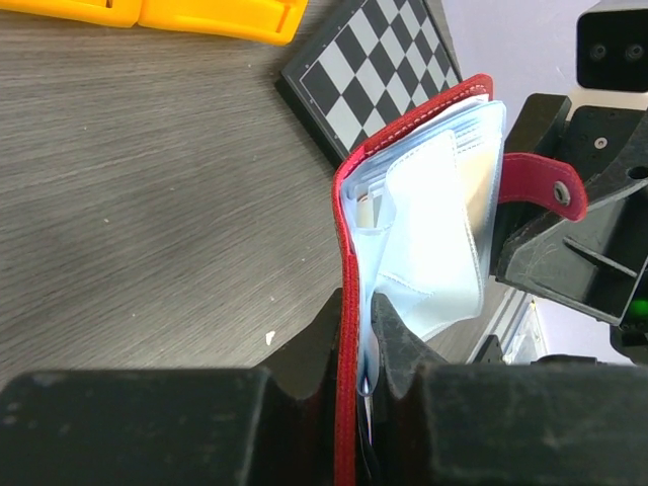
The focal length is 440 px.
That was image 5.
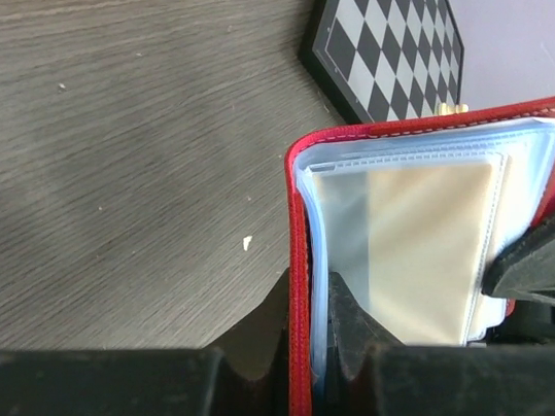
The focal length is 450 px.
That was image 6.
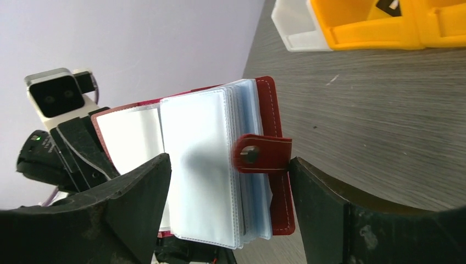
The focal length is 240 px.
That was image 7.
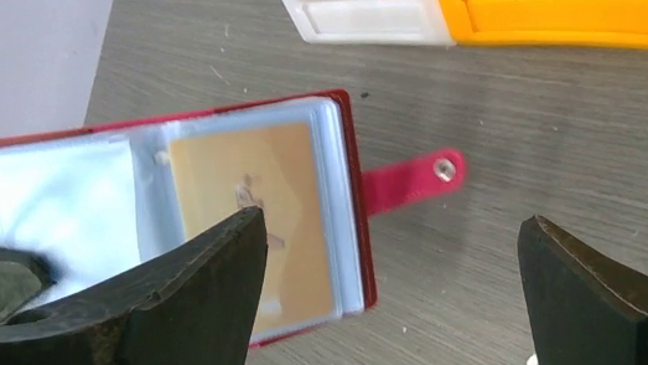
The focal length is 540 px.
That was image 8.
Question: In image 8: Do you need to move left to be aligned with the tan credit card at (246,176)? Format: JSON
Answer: {"result": true}

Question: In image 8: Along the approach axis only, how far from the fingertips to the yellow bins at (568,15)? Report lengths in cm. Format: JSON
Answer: {"result_cm": 12.4}

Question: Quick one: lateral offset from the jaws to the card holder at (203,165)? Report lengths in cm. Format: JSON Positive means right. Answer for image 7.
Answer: {"right_cm": -1.6}

